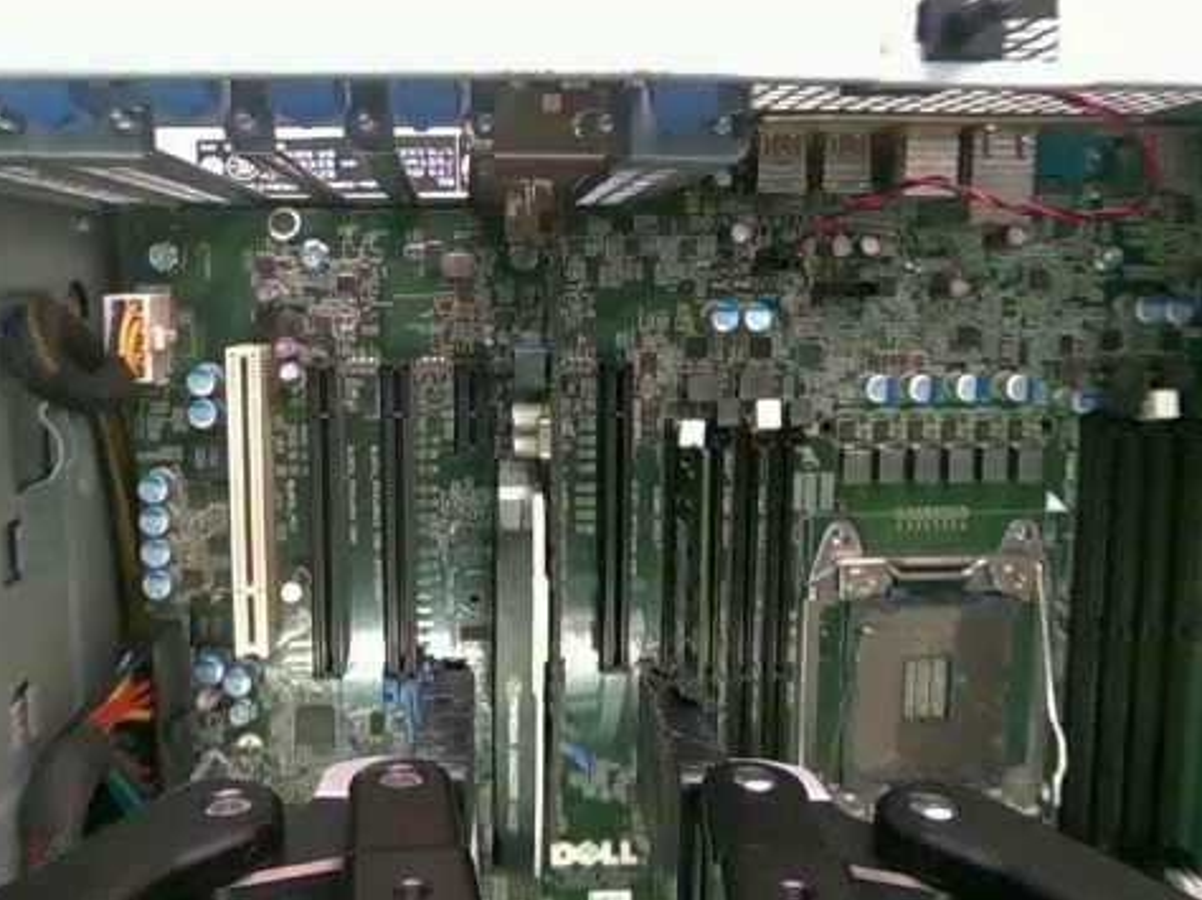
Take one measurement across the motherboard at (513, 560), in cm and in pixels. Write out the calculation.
Real span ~ 27.6 cm
Edge pixels: (143, 588), (1083, 517)
Span in pixels = sqrt((1083 - 143)**2 + (588 - 517)**2) = 943 px
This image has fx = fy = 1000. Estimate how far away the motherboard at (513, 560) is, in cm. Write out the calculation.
Depth = focal length * real span / span in pixels = 1000 * 27.6 / 943 = 29.3 cm
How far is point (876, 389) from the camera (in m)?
0.28
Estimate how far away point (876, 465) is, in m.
0.29
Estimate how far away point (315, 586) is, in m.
0.28
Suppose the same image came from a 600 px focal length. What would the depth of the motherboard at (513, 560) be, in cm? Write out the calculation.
Depth = focal length * real span / span in pixels = 600 * 27.6 / 943 = 17.6 cm
